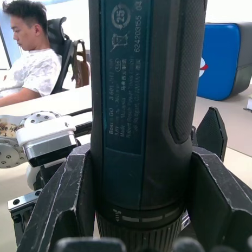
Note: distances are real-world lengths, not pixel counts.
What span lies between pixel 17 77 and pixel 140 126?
1.383m

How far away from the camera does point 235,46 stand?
19.61 inches

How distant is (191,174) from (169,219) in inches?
0.72

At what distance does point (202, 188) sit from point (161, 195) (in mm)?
14

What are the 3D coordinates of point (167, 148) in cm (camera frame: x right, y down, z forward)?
(1.3, 0.7, 6.6)

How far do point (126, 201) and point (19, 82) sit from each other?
1.366 metres

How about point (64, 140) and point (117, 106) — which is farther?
point (64, 140)

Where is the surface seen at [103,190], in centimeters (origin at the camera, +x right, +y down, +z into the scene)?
(-0.8, 2.3, 7.6)

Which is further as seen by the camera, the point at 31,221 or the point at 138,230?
the point at 138,230

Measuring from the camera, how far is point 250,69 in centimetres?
59.0

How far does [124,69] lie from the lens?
6.1 centimetres

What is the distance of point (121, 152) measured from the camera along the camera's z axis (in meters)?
0.067

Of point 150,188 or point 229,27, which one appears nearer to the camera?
point 150,188

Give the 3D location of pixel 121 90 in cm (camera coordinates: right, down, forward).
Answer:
(-0.1, -1.0, 6.2)

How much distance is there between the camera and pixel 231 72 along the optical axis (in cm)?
52.4

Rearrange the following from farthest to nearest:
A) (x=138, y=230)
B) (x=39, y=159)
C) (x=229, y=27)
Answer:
(x=229, y=27), (x=39, y=159), (x=138, y=230)

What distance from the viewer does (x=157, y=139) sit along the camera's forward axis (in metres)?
0.064

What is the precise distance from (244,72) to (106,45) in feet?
1.987

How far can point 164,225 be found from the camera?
7.7 centimetres

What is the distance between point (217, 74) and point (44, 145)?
51.2 centimetres

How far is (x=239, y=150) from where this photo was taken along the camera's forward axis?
0.358 metres

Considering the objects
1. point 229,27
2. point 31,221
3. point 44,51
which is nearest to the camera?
point 31,221

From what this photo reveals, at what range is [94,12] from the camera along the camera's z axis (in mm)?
61
